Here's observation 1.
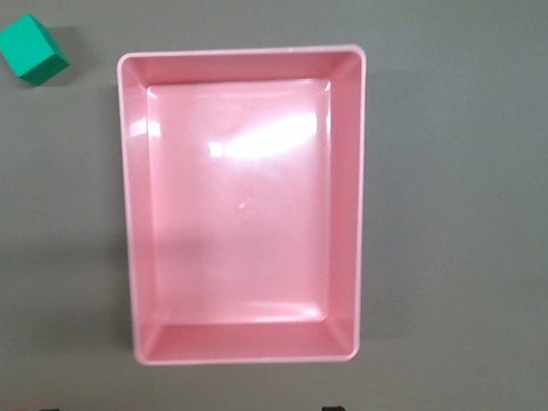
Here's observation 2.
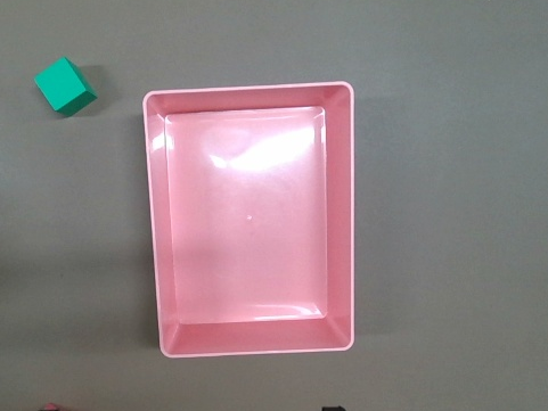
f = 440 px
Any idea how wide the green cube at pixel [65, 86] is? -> 0.056 m
